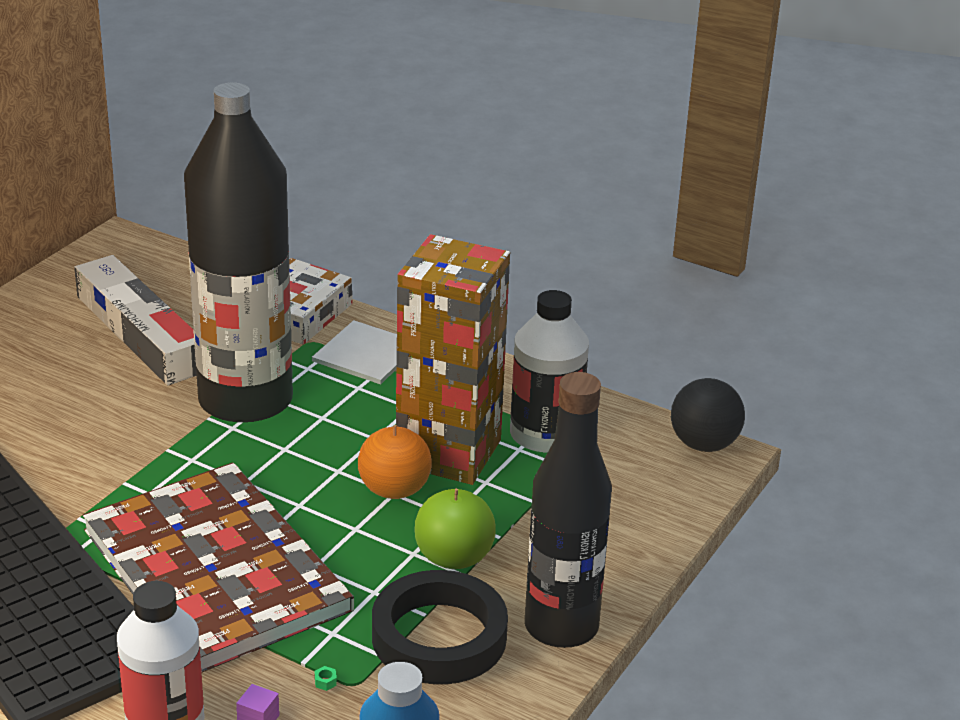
Query: Find the distance between the book at 221,561 and the camera. Measure in metres.
Result: 1.47 m.
Query: Has the box at 138,318 got more than 0.85 m of space between it and the camera?
Result: Yes.
Query: which is nearer, the spot at pixel 584,362 or the spot at pixel 494,78
Result: The spot at pixel 584,362.
Query: What is the depth value of the spot at pixel 147,216, in metres?
Result: 3.72 m.
Query: Tell me the distance from the camera to the spot at pixel 64,677. Measure in metres.
Result: 1.36 m.
Query: Looking at this photo, what's the depth of the spot at pixel 794,544, in metres?
Result: 2.90 m.
Query: Is the camera closer to the spot at pixel 250,712 than to the spot at pixel 382,82?
Result: Yes.
